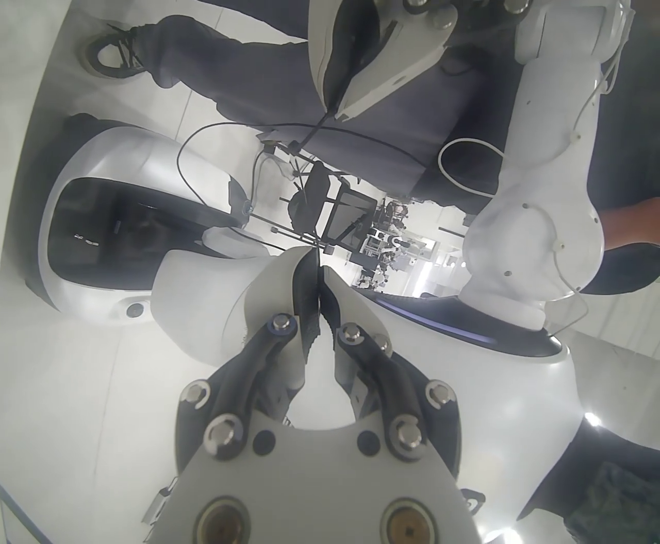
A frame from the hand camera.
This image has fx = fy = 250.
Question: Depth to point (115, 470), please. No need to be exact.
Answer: I'd estimate 137 cm.

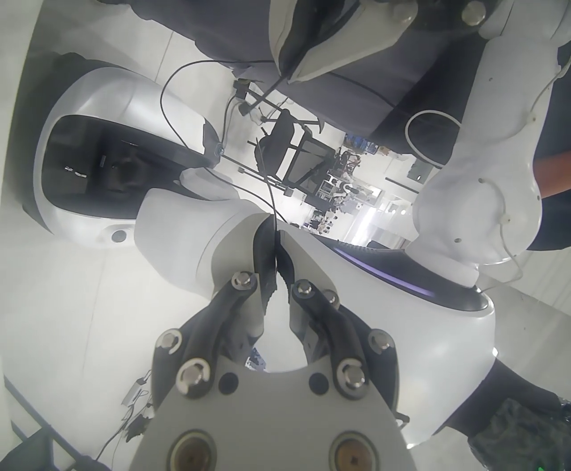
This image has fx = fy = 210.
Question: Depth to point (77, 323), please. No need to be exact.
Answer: I'd estimate 118 cm.

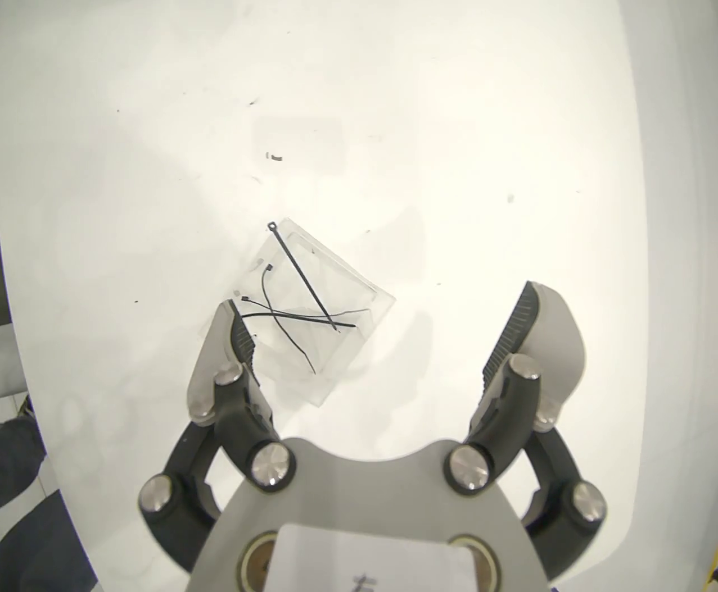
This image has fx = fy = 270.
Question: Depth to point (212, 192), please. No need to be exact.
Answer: I'd estimate 18 cm.

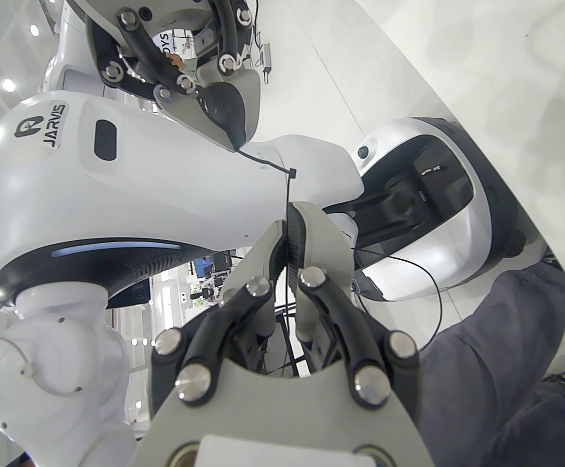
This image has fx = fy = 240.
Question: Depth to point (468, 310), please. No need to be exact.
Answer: I'd estimate 88 cm.

